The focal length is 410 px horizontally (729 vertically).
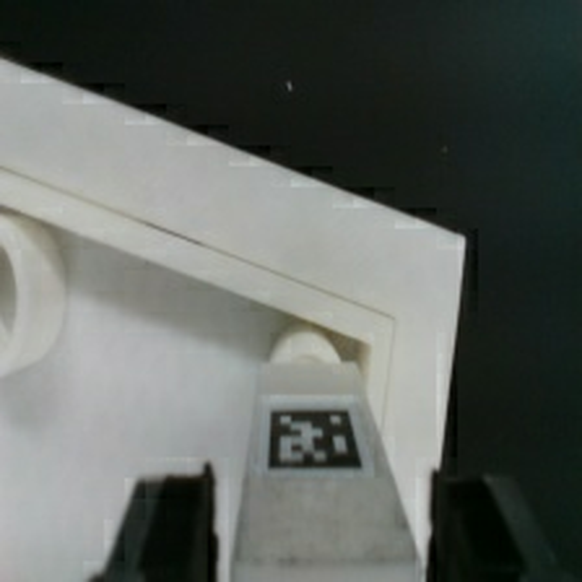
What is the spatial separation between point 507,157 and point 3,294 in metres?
0.198

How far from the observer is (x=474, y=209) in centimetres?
16.5

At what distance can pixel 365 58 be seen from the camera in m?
0.165

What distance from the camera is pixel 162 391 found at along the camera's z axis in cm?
16.3

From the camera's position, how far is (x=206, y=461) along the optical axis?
0.164 metres

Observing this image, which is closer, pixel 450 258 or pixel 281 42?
pixel 450 258

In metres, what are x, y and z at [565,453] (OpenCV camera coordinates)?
(0.109, 0.038, 0.167)

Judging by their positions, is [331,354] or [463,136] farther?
[463,136]

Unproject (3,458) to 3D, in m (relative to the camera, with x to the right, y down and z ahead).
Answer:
(-0.117, 0.039, 0.165)

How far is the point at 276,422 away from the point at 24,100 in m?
0.105

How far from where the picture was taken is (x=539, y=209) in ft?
0.542

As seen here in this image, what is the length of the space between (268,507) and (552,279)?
14.4cm

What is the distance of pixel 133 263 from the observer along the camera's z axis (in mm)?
162

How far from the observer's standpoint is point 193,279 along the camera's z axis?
0.163m

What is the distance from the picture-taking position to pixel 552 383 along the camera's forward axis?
166 millimetres

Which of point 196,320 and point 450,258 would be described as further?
point 196,320

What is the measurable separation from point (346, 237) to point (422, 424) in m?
0.043

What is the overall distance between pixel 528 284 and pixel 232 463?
0.412 ft

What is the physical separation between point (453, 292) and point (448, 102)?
51mm

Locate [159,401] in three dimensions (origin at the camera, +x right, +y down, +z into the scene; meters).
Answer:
(-0.054, 0.026, 0.163)

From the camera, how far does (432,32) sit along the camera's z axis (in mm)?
165
